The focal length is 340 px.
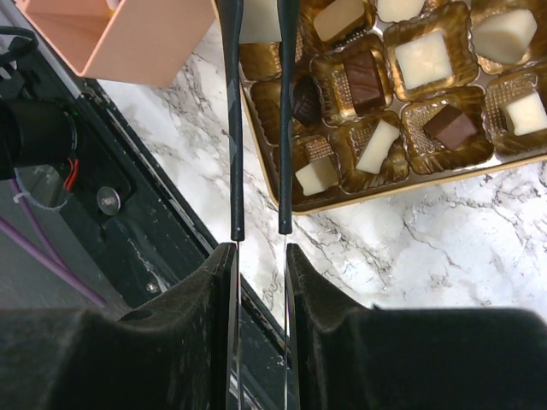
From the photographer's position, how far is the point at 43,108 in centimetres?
30.5

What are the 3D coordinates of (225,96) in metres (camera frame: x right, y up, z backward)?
(-0.043, 0.094, -0.281)

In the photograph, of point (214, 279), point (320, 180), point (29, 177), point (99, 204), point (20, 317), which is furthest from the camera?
point (29, 177)

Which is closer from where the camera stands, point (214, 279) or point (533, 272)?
point (214, 279)

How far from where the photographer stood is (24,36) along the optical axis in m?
0.33

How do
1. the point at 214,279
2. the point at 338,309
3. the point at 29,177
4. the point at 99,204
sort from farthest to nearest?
the point at 29,177, the point at 99,204, the point at 214,279, the point at 338,309

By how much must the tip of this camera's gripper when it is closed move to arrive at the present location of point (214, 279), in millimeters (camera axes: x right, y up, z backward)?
(-12, -2, 49)

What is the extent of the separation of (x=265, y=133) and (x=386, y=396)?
0.21 meters

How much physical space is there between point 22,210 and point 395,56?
0.43 meters

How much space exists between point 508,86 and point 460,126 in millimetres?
33

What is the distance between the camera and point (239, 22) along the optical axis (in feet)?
0.42

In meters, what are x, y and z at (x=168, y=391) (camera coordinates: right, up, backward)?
(-0.020, -0.034, -0.061)

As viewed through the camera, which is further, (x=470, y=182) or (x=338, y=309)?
(x=470, y=182)

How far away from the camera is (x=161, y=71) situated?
272 mm

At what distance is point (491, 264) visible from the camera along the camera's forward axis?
240 millimetres

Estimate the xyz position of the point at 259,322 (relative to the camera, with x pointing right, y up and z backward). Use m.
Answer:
(-0.016, -0.111, -0.323)

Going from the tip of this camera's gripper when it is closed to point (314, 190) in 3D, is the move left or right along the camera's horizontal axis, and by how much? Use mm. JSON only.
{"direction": "right", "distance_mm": 32}

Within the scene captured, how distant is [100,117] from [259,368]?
297 mm

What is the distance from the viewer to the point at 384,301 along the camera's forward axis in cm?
27.5

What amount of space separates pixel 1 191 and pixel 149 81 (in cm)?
27.6

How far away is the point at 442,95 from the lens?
195mm

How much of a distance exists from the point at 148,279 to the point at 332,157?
0.24 meters

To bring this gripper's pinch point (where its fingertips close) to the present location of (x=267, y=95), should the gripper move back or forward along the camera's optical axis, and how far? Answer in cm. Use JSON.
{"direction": "forward", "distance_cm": 7.6}

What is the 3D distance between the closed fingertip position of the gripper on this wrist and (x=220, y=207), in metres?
0.17

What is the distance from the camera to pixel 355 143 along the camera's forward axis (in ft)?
0.75

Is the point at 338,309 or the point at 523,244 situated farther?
the point at 523,244

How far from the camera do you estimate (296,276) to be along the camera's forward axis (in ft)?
0.34
